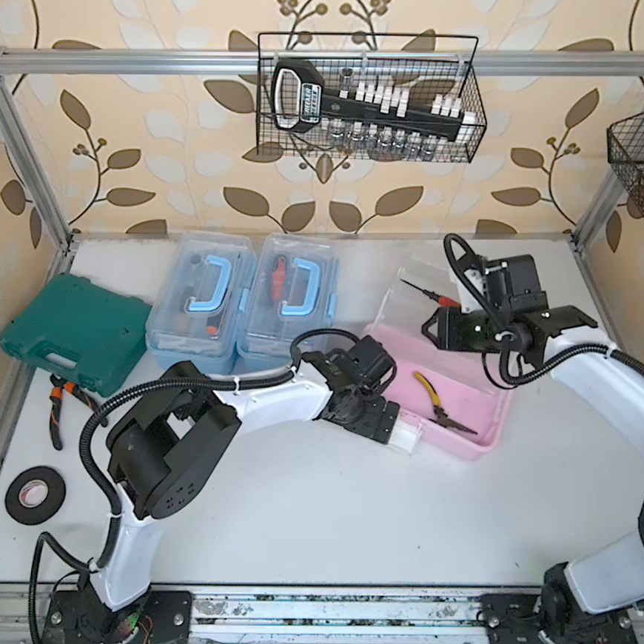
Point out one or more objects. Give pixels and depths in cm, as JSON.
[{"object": "orange screwdriver far box", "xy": [277, 277], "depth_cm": 105.5}, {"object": "black socket set holder", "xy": [300, 104], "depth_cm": 88.0}, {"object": "green tool case", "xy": [94, 334], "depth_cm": 100.4}, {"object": "black tape roll", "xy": [53, 502], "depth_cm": 85.0}]
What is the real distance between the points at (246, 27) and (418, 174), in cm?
45.4
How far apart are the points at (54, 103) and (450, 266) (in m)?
0.79
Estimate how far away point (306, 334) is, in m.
0.89
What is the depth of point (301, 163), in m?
1.12
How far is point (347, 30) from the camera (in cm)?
90.4
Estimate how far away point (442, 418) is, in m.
0.94
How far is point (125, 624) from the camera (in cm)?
65.4
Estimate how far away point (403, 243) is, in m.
1.22
